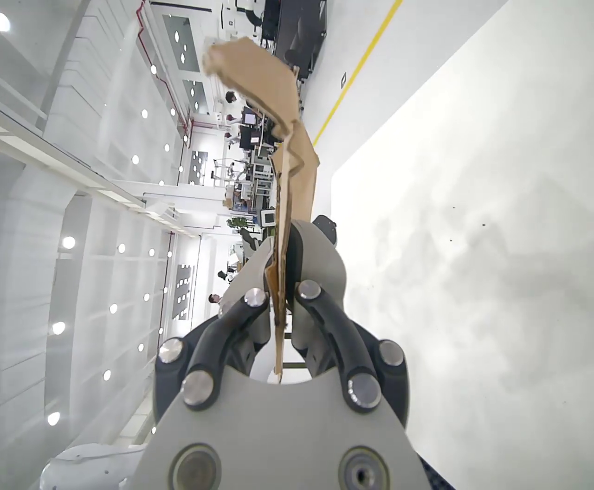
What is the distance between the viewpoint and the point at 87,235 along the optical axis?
4.090 metres

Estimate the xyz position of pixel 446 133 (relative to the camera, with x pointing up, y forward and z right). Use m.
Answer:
(0.150, 0.304, 0.227)

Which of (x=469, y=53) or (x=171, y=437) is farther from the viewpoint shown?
(x=469, y=53)

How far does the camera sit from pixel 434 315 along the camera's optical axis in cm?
31.7

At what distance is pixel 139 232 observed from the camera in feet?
18.882

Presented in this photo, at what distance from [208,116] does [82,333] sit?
20.339 feet

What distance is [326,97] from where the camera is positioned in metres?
2.442

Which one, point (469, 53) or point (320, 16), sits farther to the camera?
point (320, 16)

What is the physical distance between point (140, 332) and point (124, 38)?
21.768 feet

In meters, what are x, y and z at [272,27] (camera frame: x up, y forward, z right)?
(2.503, 2.492, -0.209)

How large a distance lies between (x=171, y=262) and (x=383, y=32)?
7348mm

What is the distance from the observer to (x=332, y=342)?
6.9 centimetres

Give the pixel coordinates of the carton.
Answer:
[283,153]

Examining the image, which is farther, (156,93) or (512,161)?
(156,93)

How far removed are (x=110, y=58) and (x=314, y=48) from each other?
13.026 ft

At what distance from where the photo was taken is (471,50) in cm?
25.9

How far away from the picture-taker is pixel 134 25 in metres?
4.188

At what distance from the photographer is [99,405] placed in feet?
13.147
